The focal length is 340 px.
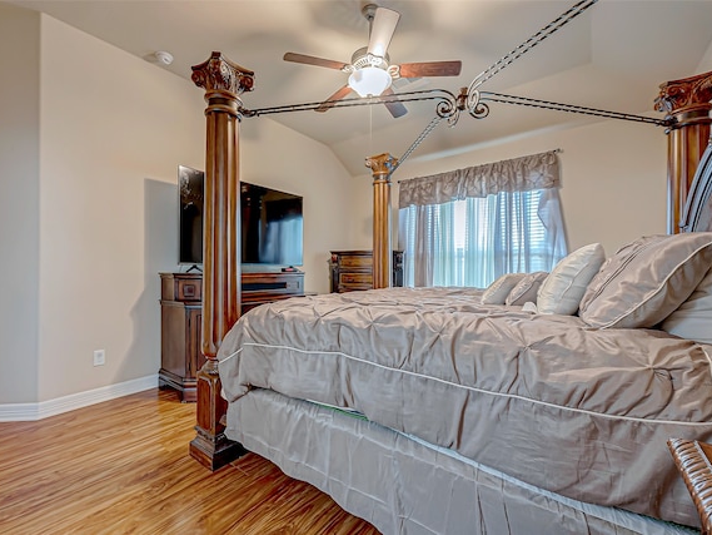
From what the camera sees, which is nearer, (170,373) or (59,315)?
(59,315)

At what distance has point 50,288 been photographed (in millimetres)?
2294

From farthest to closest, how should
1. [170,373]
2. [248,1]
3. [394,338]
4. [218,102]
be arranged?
[170,373] > [248,1] > [218,102] > [394,338]

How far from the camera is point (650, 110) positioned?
3173 millimetres

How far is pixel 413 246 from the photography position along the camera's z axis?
4.63 metres

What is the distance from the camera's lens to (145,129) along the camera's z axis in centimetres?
281

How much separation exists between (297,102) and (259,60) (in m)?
0.73

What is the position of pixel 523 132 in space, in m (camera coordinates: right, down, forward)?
(1.85, -1.50, 3.81)

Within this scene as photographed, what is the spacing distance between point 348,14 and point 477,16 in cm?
90

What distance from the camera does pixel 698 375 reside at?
2.58ft

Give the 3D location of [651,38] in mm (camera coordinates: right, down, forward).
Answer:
(2050, -1593, 2423)

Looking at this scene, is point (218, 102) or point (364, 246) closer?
point (218, 102)

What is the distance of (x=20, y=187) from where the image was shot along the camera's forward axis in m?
2.20

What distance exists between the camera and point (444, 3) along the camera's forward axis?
7.37 feet

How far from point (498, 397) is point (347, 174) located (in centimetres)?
460

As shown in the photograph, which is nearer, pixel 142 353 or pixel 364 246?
pixel 142 353

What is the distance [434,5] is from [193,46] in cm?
187

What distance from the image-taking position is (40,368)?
88.0 inches

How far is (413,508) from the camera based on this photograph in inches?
44.9

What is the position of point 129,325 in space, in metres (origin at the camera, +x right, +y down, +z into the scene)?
(-1.87, 0.48, 2.72)

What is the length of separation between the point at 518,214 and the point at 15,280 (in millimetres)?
4434

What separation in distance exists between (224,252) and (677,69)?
350cm

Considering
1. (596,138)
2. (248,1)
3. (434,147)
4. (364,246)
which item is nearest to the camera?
(248,1)
